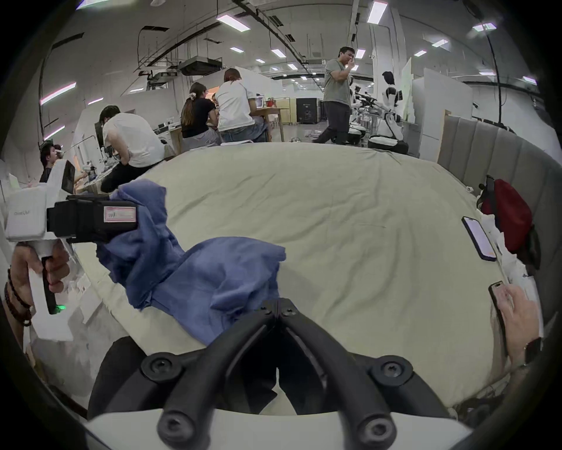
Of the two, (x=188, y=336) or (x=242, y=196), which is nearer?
(x=188, y=336)

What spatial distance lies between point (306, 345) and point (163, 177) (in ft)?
3.07

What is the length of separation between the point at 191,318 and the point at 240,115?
156.5cm

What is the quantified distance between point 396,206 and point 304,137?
4.07 metres

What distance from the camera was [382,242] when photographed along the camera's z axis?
10.50 inches

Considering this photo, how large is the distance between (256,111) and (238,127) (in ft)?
0.95

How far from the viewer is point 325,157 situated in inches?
26.81

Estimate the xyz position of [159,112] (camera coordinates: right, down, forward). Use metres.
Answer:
(-4.765, -4.432, 4.390)

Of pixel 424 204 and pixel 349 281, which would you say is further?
pixel 424 204

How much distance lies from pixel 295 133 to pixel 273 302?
5.15 m

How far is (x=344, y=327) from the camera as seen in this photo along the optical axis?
166mm

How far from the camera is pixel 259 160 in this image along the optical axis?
704 millimetres

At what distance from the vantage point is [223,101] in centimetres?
120.8

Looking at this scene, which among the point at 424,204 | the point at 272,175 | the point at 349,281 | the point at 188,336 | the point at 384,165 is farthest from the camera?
the point at 384,165

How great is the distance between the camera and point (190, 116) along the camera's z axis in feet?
4.12

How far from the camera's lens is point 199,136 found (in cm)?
140.7

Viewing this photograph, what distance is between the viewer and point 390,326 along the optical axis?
154mm

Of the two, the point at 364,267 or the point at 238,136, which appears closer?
the point at 364,267

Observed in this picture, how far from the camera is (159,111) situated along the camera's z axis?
4340mm

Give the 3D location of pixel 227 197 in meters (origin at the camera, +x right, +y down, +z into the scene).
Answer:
(-0.147, -0.077, 0.435)

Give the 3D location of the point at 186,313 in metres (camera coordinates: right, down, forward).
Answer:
(-0.109, 0.102, 0.155)

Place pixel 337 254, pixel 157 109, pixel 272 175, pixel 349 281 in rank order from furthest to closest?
1. pixel 157 109
2. pixel 272 175
3. pixel 337 254
4. pixel 349 281

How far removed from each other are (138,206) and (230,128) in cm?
146.7
